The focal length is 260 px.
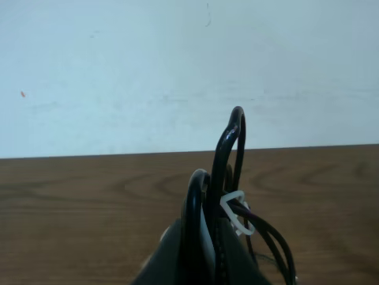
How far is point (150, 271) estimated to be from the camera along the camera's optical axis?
0.198ft

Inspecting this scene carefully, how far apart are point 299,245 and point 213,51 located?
0.374 meters

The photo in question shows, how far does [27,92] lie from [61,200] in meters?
0.219

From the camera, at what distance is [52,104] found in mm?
527

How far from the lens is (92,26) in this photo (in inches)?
17.07

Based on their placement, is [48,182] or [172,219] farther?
[48,182]

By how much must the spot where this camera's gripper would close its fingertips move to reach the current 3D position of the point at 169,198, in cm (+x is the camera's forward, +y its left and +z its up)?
(42.0, 4.4, -7.9)

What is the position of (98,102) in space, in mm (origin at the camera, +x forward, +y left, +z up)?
(527, 182, 81)

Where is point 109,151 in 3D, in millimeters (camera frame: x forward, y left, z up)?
(612, 187, -21)

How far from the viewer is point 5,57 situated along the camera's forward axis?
46.4cm

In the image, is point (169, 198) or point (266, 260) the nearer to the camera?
point (266, 260)

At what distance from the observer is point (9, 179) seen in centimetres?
56.6

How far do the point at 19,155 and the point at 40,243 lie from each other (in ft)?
0.834

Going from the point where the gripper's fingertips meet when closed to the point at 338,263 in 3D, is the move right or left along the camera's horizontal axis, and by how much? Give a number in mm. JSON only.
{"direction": "right", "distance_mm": 242}

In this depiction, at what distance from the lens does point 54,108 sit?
53.3 centimetres

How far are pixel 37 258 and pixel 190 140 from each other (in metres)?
0.361

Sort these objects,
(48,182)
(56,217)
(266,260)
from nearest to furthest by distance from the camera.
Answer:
(266,260)
(56,217)
(48,182)

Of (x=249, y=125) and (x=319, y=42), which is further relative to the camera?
(x=249, y=125)

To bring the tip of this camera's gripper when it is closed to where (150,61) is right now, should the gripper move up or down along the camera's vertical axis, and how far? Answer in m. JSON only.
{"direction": "up", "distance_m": 0.183}

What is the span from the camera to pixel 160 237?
0.455m

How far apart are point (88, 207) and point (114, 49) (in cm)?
30.0

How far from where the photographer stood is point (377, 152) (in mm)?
596

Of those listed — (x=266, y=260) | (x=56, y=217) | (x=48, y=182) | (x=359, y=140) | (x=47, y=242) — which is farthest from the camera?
(x=359, y=140)

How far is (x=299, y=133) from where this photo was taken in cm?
59.2

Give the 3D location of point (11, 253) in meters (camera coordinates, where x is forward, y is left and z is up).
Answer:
(0.440, 0.298, -0.186)

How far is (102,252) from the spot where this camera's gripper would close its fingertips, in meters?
0.403

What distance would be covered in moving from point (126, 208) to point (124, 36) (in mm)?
314
